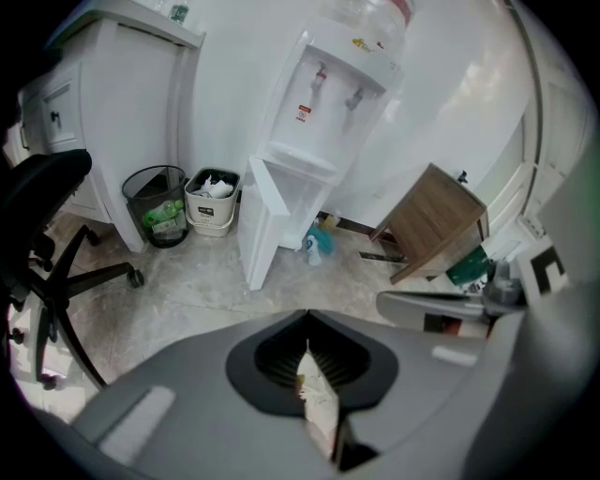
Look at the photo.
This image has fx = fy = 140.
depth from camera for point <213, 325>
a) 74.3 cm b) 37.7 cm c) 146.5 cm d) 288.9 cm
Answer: b
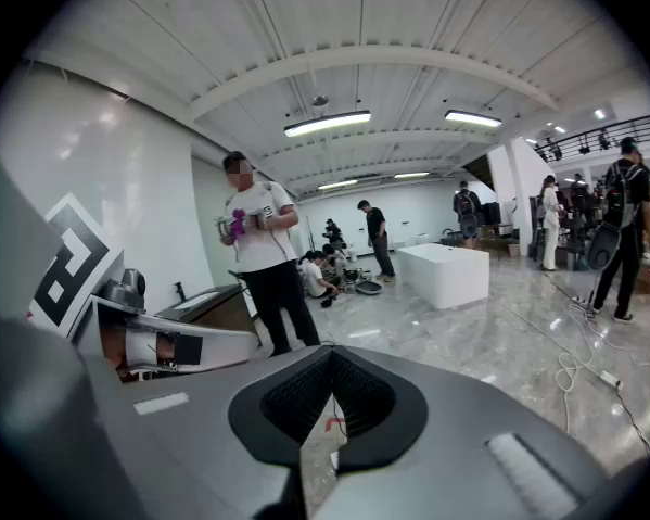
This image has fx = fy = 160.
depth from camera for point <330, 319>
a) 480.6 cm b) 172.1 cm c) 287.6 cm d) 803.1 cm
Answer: b
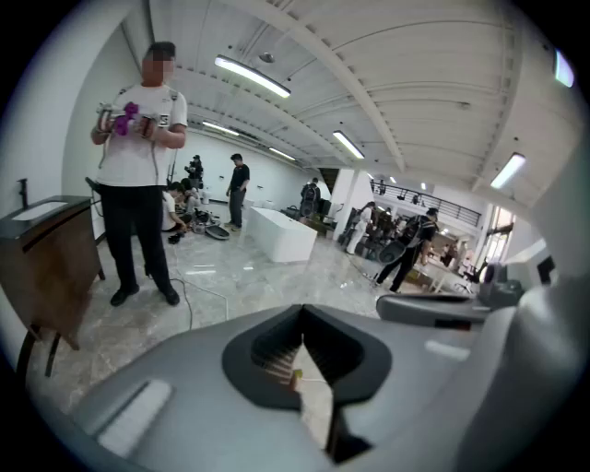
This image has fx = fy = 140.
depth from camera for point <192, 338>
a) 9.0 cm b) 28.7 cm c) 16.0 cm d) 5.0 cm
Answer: d
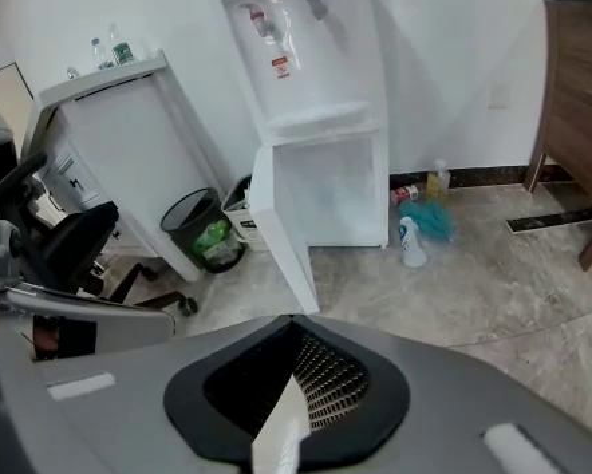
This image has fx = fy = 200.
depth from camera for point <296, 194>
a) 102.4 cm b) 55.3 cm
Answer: b
